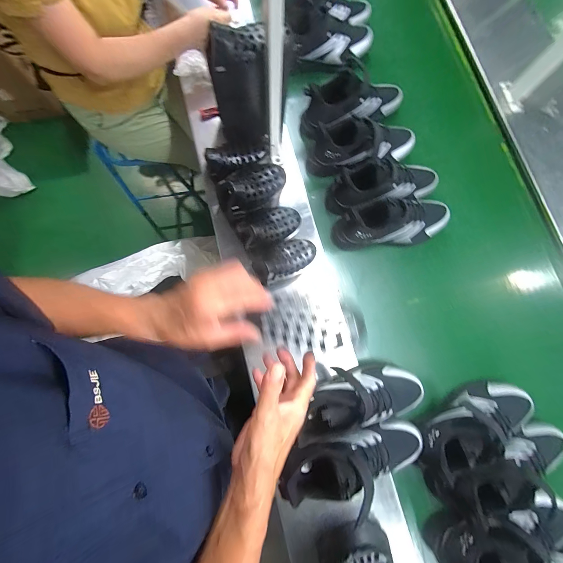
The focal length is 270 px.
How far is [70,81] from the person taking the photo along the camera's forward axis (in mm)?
685

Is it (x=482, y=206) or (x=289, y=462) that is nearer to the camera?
(x=289, y=462)

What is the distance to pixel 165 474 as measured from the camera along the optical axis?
0.804 ft

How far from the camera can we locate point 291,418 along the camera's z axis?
30.2 cm

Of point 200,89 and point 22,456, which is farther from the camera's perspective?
point 200,89

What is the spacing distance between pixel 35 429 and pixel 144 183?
1486mm

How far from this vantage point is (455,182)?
68.6 centimetres

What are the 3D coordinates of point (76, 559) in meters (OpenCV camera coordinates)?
(-0.121, 0.164, 0.157)

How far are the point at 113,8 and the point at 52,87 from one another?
0.271 metres

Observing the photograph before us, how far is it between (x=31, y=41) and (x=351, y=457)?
40.27 inches

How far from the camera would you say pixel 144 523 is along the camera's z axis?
0.206 meters

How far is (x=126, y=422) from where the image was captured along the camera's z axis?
23.6 centimetres

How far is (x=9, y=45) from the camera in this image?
26.44 inches

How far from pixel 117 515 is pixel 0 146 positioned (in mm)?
1904

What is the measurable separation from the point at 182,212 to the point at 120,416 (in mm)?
1267

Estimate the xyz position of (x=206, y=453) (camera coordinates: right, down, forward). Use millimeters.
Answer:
(-88, 200, 309)

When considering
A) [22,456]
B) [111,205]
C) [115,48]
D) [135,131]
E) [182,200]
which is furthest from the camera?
[111,205]

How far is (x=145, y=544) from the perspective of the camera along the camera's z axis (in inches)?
7.79

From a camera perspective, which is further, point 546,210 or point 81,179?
point 81,179

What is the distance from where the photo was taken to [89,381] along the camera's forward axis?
0.223 meters

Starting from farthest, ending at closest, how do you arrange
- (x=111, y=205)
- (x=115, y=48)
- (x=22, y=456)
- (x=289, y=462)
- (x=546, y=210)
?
(x=111, y=205) → (x=546, y=210) → (x=115, y=48) → (x=289, y=462) → (x=22, y=456)

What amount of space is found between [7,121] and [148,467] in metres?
2.100

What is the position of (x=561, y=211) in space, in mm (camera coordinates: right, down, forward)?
(678, -170, 645)
